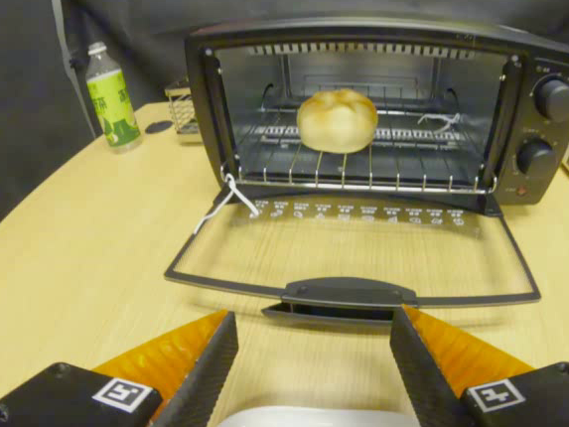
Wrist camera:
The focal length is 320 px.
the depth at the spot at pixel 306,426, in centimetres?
It's about 14.5 cm away.
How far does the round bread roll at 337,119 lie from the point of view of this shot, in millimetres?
255 mm, roughly.
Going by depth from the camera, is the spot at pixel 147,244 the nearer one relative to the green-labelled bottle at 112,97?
yes
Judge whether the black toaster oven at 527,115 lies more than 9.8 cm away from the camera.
yes
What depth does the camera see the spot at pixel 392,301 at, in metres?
It's 0.169 m away.
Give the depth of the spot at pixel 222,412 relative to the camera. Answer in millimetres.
164 mm or so.
